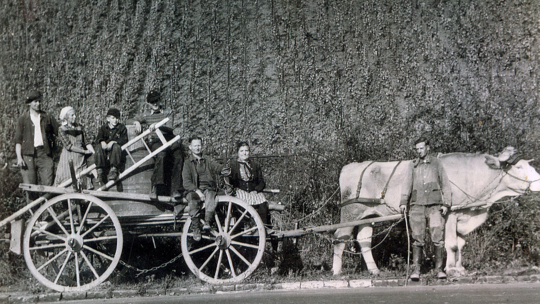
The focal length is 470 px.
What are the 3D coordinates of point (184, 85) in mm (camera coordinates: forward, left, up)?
(10289, 1851, 1447)

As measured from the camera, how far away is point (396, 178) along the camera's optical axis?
7105 millimetres

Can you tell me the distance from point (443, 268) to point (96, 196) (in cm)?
514

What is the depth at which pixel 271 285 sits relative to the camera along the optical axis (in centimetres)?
637

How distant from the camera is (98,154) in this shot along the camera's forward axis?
259 inches

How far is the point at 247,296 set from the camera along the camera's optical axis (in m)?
5.93

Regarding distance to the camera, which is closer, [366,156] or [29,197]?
[29,197]

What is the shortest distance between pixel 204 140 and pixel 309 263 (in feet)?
12.0

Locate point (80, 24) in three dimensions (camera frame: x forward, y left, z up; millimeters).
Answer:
(9875, 3967, 2652)

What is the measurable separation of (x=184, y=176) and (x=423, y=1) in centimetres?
694

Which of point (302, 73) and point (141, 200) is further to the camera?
point (302, 73)

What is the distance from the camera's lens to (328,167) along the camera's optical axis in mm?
8891

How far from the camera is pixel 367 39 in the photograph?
1012 centimetres

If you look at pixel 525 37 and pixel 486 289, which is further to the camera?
pixel 525 37

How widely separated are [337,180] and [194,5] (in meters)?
4.99

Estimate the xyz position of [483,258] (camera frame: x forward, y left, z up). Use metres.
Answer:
(7.63, -3.44, -1.71)

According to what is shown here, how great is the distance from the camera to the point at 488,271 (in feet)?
22.5

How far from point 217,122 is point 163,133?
2.52 metres

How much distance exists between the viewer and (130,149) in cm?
704

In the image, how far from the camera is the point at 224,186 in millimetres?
7922

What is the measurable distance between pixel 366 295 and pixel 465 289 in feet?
4.32
